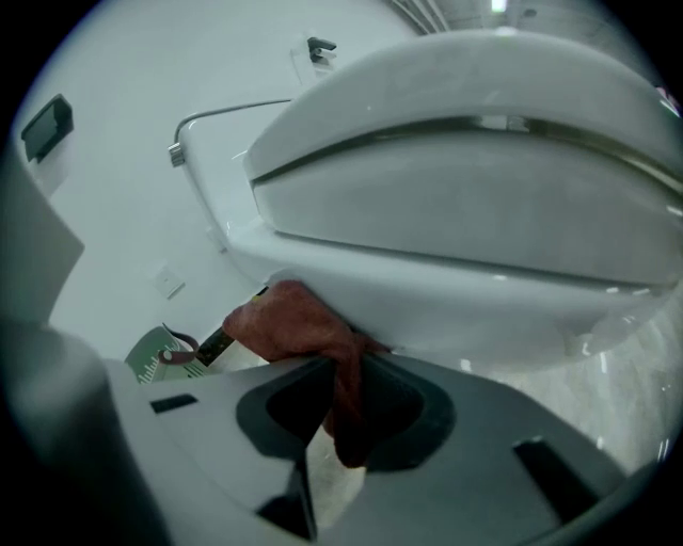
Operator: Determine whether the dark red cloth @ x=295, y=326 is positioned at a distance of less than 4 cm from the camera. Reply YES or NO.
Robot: NO
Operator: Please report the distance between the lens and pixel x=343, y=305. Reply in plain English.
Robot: The camera is 10.0 cm from pixel x=343, y=305.
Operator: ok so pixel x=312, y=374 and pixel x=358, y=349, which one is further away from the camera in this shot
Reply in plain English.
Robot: The farther one is pixel x=358, y=349.
